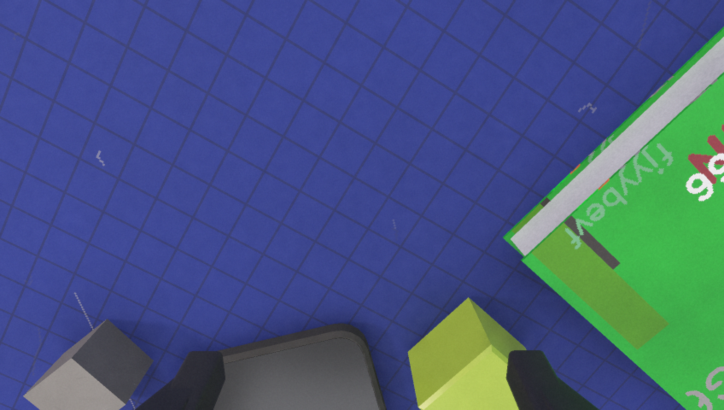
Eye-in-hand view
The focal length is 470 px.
Measure how far the block seen at (x=464, y=363) is from the gripper's fingertips. Answer in millimetres. A rough figure will do.
Answer: around 52 mm
With respect to the gripper, is the block seen at (x=92, y=373) located on the left or on the right?
Answer: left
Would the hand remain short of the block seen at (x=92, y=373) following a 87 mm forward move along its axis? (yes/no)
Answer: no
Does the end effector need a leftward or rightward shift to align with the spot at pixel (x=578, y=362)?
Answer: right
How much does the wrist need to advance for the fingertips to be even with the spot at pixel (x=159, y=312), in millimetres? A rough figure will do.
Answer: around 59 mm
On which side, left or right, of the fingers is the spot at pixel (x=6, y=310)?
Answer: left
In the wrist image, what vertical offset does the block seen at (x=92, y=373) have from the end effector's pointing axis, in millimetres? A rough figure will do.
Answer: 32 mm down
How far forward, along the gripper's axis, is the spot at pixel (x=6, y=310) from the tips of the jaws, in millimetres? A rough figure will do.
Answer: around 58 mm
